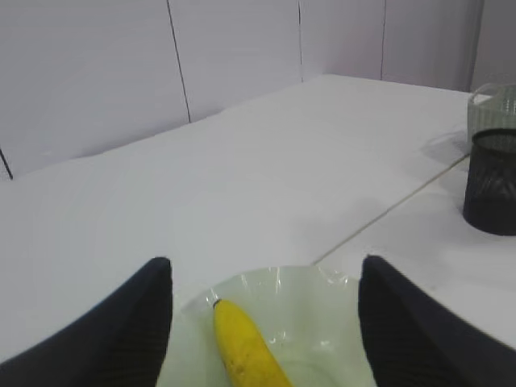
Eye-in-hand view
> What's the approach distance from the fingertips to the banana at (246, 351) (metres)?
That'd be 0.141 m.
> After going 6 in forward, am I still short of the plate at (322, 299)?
Yes
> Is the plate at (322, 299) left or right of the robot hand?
Right!
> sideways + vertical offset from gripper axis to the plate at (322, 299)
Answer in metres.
It's 0.055 m right and 0.161 m down.
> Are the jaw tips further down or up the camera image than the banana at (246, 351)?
The jaw tips are further up in the camera image.
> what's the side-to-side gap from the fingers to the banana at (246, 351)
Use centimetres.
Around 1.3 cm left.
